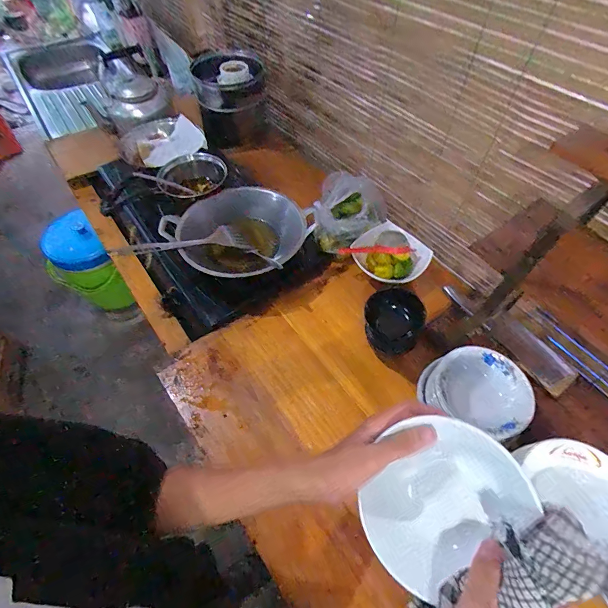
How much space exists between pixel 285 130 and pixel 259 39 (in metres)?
0.27

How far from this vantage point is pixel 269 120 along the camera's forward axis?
3.596 feet

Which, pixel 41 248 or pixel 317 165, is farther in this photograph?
pixel 41 248

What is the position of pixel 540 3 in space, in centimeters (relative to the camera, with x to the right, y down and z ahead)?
(47.0, -59.6, 73.3)

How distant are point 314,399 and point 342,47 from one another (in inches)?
39.48

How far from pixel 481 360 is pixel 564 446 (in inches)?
6.77

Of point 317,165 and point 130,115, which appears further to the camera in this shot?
point 317,165

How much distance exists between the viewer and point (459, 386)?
0.64 m

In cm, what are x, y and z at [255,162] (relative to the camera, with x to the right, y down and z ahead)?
(-15.9, -46.2, 120.7)

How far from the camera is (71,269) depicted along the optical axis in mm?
1453

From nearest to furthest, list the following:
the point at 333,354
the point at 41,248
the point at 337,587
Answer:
the point at 337,587, the point at 333,354, the point at 41,248

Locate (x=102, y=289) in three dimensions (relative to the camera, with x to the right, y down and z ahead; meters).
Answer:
(-0.835, -0.058, 1.527)

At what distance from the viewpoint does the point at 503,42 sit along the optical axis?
800mm

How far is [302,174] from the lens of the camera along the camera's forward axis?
1279mm

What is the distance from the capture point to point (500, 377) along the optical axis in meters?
0.63

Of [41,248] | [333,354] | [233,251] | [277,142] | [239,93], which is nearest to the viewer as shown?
[333,354]

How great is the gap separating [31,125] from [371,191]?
210.1cm

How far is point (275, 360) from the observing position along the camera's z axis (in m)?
0.74

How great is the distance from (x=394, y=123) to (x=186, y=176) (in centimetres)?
58.7

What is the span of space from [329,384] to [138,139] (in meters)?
0.87

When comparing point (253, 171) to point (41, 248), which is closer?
point (253, 171)

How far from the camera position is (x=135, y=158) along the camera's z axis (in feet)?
3.38

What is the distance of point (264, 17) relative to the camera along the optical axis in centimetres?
104.5
